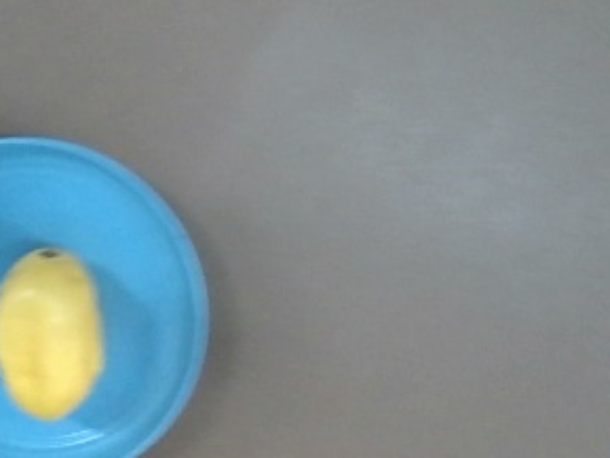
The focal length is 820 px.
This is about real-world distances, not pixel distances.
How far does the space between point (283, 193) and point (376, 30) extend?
102mm

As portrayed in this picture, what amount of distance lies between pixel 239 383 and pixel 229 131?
14.3cm

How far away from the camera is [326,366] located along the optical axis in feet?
1.54

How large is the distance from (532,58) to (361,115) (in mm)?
98

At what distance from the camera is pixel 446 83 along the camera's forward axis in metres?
0.46

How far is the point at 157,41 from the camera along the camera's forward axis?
449mm

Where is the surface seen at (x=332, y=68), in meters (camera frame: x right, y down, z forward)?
(0.014, -0.088, 0.455)

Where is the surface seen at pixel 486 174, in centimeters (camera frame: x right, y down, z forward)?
(10.0, -3.0, 46.4)

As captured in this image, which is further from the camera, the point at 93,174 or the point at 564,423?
the point at 564,423

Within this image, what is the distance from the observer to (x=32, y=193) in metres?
0.45

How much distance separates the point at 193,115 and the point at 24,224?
0.369 ft

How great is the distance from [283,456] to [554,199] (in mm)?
212

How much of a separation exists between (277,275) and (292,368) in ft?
0.18

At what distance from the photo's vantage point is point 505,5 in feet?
1.50

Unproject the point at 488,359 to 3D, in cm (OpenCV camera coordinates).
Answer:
(10.4, 7.5, 47.2)

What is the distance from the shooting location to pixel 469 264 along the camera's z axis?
0.47 metres

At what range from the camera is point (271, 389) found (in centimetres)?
46.7

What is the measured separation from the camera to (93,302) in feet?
1.38

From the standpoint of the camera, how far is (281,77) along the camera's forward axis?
45.4cm

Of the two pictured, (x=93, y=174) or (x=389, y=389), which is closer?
(x=93, y=174)
